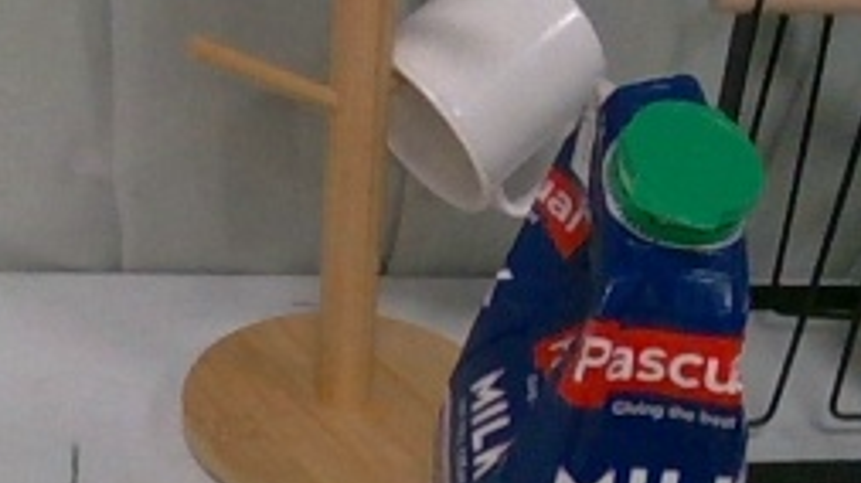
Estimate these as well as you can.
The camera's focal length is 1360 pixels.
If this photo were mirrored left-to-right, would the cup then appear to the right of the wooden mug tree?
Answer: No
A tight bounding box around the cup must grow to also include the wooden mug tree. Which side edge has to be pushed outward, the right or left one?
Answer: Left
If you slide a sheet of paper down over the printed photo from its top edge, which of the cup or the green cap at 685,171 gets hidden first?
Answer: The cup
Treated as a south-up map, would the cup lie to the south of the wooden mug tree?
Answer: Yes
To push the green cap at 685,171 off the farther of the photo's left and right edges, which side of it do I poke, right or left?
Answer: Right
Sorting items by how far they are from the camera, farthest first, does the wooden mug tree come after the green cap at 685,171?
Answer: No
